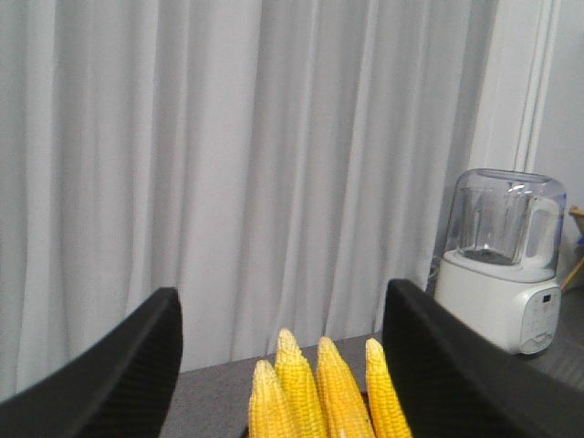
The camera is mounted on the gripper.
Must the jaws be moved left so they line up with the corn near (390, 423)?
No
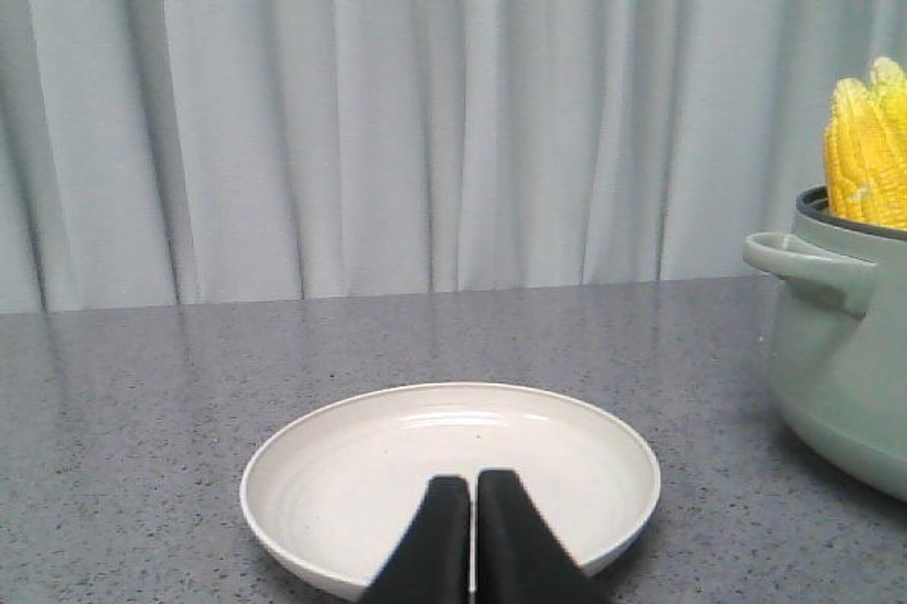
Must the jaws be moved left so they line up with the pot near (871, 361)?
No
